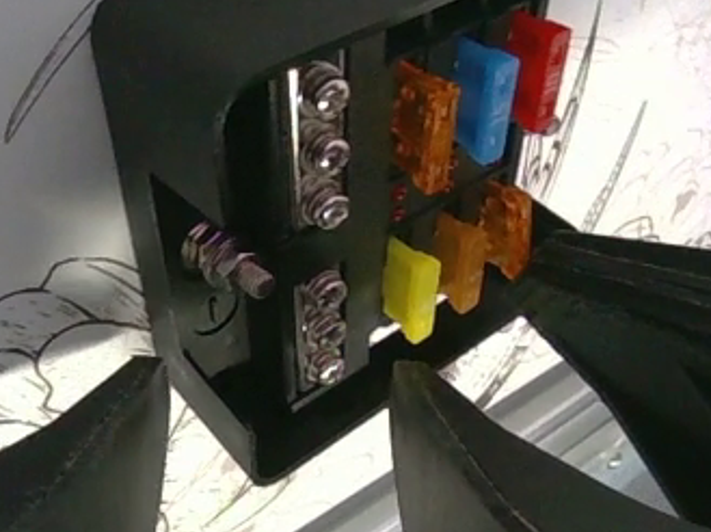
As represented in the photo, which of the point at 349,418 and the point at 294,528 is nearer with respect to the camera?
the point at 349,418

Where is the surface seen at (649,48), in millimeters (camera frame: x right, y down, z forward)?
(79, -59, 235)

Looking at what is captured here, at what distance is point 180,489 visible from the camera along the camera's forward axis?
19.7 centimetres

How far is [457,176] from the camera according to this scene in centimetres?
15.4

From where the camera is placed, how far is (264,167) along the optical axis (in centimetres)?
12.3

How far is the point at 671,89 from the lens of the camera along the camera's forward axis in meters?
0.259

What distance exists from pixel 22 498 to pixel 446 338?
0.357ft

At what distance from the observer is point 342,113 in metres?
0.124

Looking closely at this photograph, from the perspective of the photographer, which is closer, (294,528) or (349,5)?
(349,5)

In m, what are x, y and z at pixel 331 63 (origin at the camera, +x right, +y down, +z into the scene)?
(-0.003, -0.028, 0.118)

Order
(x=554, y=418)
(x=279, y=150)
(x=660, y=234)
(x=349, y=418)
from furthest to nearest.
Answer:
(x=554, y=418), (x=660, y=234), (x=349, y=418), (x=279, y=150)

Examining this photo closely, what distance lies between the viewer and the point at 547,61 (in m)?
0.141

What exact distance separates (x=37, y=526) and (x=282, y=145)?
6.4 centimetres

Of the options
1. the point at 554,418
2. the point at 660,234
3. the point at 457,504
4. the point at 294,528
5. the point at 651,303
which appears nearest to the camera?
the point at 457,504

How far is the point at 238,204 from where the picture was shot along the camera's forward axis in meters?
0.130

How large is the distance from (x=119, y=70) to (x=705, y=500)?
0.415ft

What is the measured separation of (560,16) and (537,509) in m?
0.143

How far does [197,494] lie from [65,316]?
7.7cm

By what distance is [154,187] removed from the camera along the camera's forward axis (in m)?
0.125

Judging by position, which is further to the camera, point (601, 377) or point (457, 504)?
point (601, 377)

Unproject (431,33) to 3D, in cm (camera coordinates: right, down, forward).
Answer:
(1.1, -3.6, 13.1)

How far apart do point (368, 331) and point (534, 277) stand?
0.033 meters

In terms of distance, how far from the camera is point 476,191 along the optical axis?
0.160 meters
